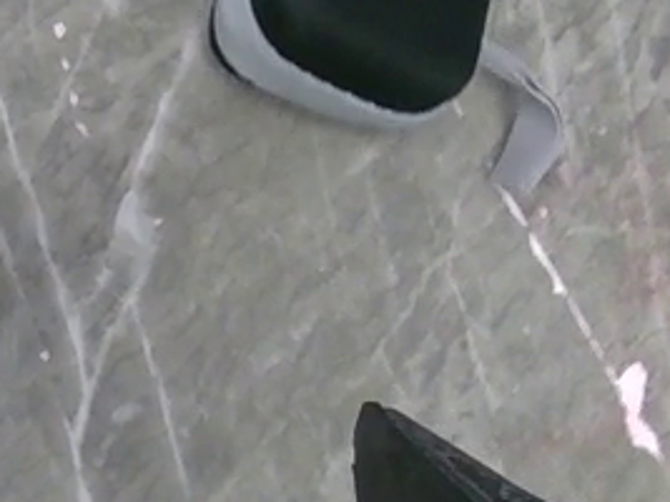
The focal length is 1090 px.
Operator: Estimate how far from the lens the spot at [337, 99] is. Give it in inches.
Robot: About 12.4in.
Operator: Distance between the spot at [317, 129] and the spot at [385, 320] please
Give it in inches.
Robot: About 2.5in.
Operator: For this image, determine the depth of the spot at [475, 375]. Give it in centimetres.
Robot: About 36.0cm.
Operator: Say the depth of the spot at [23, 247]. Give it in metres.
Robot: About 0.302m.
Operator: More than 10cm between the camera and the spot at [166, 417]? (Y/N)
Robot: Y.
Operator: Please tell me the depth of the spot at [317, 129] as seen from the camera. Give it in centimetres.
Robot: About 34.5cm.
